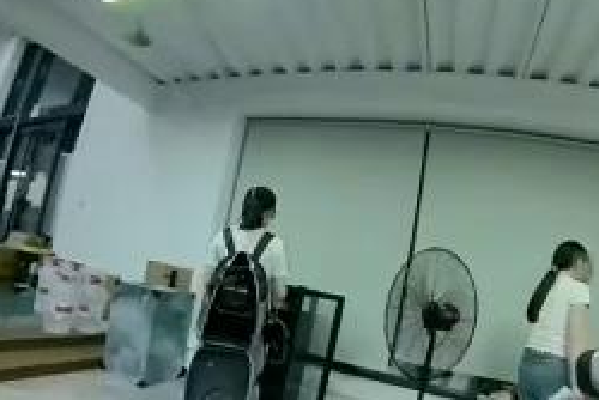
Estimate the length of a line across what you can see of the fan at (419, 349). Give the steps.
Actual size: about 45.9 cm
Edges: (389, 349), (466, 349)
Apparent size = 466 - 389 = 77 px
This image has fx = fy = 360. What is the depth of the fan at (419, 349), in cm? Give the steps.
Distance = focal length * actual size / apparent size = 360 * 45.9 / 77 = 214.6 cm
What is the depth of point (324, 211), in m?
3.169
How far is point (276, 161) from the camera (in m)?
3.411
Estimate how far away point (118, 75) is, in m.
3.355
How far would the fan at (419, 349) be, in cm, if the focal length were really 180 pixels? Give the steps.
Distance = focal length * actual size / apparent size = 180 * 45.9 / 77 = 107.3 cm
